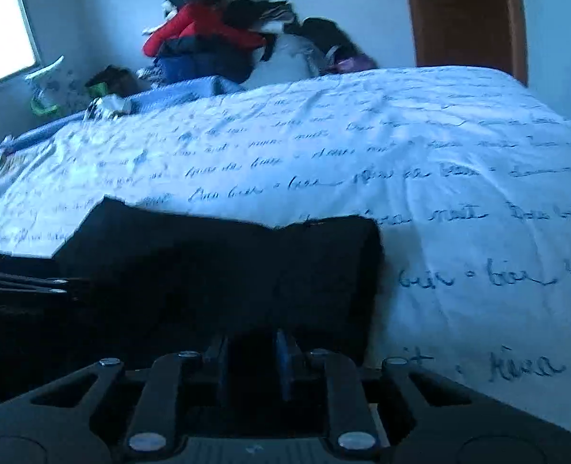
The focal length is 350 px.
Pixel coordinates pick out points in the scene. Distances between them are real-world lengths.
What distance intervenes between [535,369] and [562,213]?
0.480 ft

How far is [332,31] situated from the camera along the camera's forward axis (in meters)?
2.151

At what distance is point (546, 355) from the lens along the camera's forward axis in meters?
0.136

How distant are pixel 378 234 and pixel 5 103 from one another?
297.0cm

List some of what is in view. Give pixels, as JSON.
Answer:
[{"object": "pants", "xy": [219, 268]}]

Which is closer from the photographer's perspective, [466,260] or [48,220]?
[466,260]

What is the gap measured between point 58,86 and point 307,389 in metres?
3.009

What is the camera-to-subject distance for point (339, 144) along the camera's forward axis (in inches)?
14.81

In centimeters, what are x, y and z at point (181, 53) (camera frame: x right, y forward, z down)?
(-61.1, 190.9, -110.0)

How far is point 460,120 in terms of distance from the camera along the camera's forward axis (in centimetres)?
38.3

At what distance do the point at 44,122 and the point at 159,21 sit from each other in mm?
1210

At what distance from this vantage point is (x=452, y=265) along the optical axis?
20.3 centimetres

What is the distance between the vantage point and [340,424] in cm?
6.0

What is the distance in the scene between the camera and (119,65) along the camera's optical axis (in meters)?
2.677

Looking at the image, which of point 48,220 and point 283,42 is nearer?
point 48,220

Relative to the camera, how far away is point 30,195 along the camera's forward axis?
510mm

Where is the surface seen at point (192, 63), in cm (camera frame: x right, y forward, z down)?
(-52.3, 187.2, -99.8)

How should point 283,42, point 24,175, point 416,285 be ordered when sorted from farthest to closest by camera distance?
point 283,42
point 24,175
point 416,285
